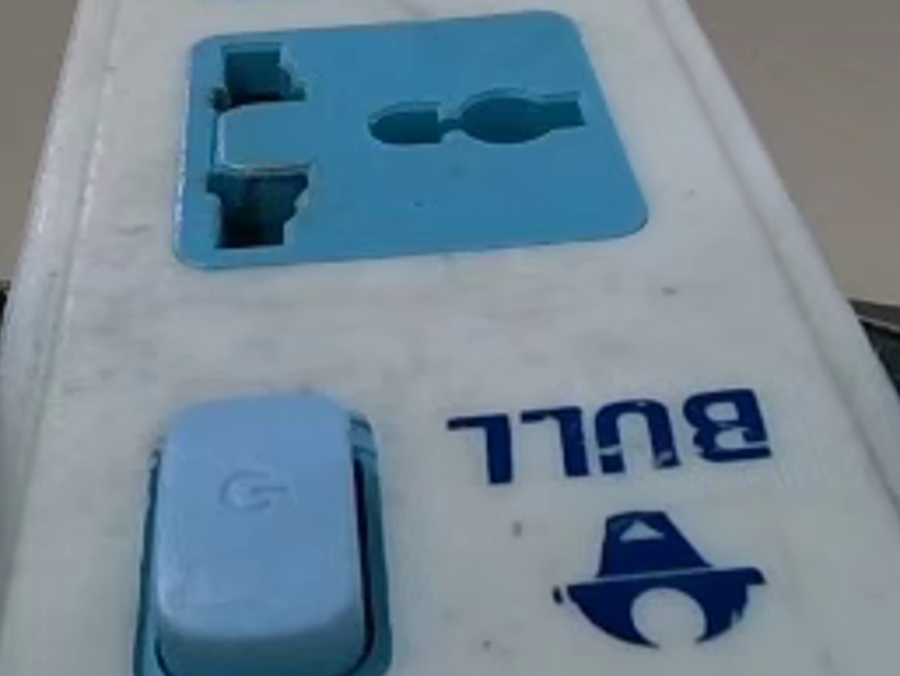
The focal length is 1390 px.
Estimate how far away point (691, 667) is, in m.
0.063
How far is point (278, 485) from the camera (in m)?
0.069
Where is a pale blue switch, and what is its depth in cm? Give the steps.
Pixel: (257, 544)
Edge pixels: (145, 548), (376, 548)
Apparent size = 376 − 145 = 231 px
Actual size ≈ 1.1 cm
Depth = focal length × actual size / apparent size = 1390 × 1.1 / 231 = 6.6 cm
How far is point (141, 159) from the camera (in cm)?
10.2
